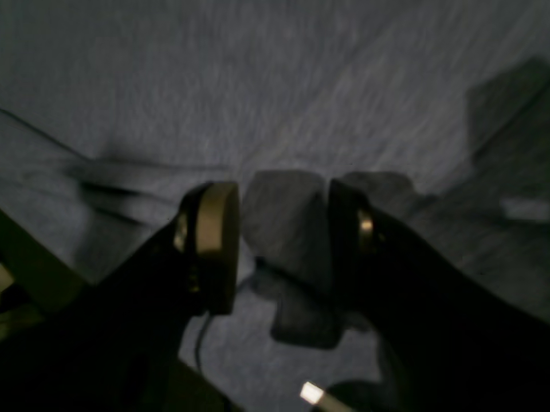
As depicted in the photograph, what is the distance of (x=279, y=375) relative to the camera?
0.142 metres

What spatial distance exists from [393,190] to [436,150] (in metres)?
0.022

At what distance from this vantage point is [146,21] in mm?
197

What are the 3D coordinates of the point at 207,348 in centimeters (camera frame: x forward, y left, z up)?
(16.1, 3.4, -7.3)

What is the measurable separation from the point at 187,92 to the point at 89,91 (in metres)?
0.097

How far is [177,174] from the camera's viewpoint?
0.610 ft

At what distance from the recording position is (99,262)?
222 mm

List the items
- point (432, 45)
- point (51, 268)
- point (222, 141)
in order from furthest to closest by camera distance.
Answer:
point (51, 268), point (222, 141), point (432, 45)

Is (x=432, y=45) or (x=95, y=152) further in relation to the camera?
(x=95, y=152)

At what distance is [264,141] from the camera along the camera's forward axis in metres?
0.157

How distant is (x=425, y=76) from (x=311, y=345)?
0.115m

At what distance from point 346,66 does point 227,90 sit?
2.55 inches

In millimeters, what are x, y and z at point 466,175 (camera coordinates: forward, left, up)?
(115, -71, 11)

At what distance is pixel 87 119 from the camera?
0.748ft

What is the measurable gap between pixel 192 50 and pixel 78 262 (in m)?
0.172

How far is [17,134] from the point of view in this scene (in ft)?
0.920

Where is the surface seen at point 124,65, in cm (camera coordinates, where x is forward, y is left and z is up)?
(20.8, 9.9, 9.2)

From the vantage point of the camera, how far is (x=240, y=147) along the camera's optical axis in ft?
0.538

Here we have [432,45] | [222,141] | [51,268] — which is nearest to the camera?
[432,45]

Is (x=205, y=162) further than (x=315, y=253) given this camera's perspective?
Yes

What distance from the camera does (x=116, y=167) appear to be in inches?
8.26

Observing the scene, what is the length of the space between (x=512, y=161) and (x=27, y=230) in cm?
34.1

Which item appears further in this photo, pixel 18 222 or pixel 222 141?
pixel 18 222
